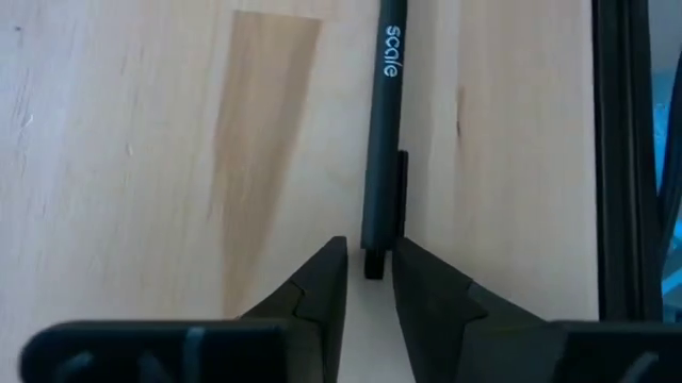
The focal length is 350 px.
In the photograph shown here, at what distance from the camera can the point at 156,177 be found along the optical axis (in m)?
0.111

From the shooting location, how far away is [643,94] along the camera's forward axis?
12.2cm

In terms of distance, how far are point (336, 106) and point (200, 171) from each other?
0.049 metres

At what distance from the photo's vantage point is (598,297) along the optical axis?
112 mm

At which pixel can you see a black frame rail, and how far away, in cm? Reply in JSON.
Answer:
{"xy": [617, 160], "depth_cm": 11.8}

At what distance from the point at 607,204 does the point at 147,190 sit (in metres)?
0.153

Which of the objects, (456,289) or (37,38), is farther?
(37,38)

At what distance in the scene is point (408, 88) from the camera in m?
0.119

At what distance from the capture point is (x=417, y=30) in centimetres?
12.3

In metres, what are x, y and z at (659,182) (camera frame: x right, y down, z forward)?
(0.109, -0.004, 0.118)

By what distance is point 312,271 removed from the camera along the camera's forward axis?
7.8cm

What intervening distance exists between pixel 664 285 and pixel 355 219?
0.104m

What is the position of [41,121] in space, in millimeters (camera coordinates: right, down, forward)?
(-99, -24, 112)

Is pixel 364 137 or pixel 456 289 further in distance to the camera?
pixel 364 137

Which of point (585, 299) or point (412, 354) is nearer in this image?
point (412, 354)

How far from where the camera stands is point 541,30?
0.125 m

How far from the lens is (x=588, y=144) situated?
0.119 m

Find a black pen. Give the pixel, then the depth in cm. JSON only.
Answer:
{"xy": [380, 138], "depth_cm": 10.8}

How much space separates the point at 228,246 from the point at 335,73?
0.222 feet
